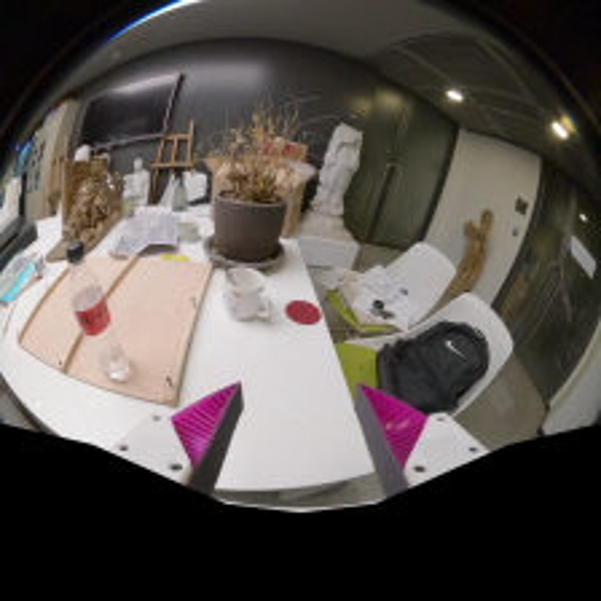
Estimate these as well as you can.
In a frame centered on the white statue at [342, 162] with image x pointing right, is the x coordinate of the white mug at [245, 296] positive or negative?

negative

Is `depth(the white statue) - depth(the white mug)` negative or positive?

positive

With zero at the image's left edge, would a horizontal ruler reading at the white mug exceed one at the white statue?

no

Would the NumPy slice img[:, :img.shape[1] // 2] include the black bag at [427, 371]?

no

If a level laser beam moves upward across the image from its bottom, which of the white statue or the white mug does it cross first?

the white mug

